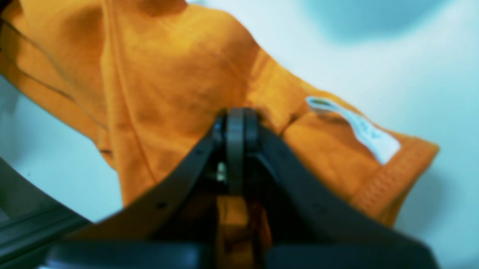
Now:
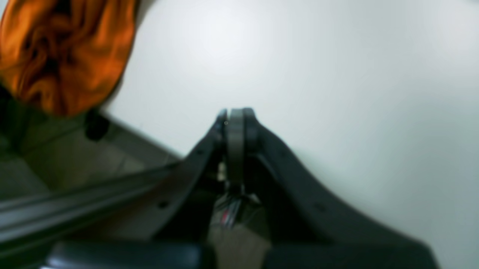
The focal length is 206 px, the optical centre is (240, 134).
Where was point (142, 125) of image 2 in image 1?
[30, 172]
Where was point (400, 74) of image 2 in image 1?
hidden
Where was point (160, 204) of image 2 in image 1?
on the gripper
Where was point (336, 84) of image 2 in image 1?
hidden
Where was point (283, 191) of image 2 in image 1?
on the gripper
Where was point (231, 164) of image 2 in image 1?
on the gripper
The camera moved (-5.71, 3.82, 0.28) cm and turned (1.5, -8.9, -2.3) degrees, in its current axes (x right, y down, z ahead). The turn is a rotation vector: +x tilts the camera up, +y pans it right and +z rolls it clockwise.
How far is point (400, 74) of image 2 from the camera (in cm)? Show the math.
Same point in image 1: hidden, so can't triangulate
Estimated depth: about 11.7 cm
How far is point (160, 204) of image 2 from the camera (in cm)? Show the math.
Same point in image 1: it moves with the camera, so can't triangulate
Estimated depth: about 6.0 cm
